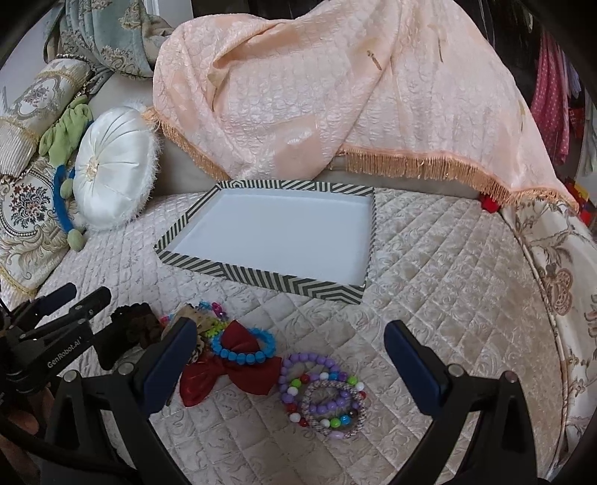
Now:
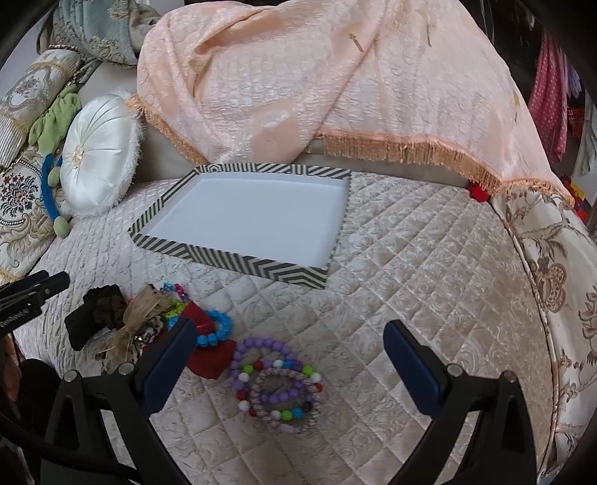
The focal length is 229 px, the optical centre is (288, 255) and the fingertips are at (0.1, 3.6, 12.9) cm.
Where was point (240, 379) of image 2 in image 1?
[289, 393]
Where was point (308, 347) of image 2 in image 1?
[349, 359]
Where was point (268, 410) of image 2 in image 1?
[318, 419]
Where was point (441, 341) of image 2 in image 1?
[464, 348]
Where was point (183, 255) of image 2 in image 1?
[215, 273]
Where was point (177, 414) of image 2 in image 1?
[225, 431]
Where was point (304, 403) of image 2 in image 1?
[350, 410]
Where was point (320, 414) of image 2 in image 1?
[365, 419]
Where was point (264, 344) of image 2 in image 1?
[309, 358]
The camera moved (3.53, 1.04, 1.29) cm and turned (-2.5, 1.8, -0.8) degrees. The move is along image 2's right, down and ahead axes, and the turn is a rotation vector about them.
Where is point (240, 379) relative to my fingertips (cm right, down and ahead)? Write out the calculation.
Match in image 1: (289, 393)
Lens distortion: too large to triangulate
Depth ~ 17.3 cm
Right of the camera ~ -4.1 cm
Down from the camera ~ 10.7 cm
From the fingertips = (right, down, depth) - fingertips = (-4.1, 10.7, 17.3) - (0.1, 3.6, 12.9) = (-4.2, 7.1, 4.4) cm
Would the fingertips close on that exact spot? no
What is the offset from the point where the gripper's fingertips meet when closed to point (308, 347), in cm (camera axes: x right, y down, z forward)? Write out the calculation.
Match in image 1: (349, 359)
Lens distortion: too large to triangulate
Depth ~ 20.5 cm
Right of the camera ~ 1.8 cm
Down from the camera ~ 8.7 cm
From the fingertips = (right, down, depth) - fingertips = (1.8, 8.7, 20.5) - (0.1, 3.6, 12.9) = (1.7, 5.1, 7.6) cm
Would the fingertips close on that exact spot? no
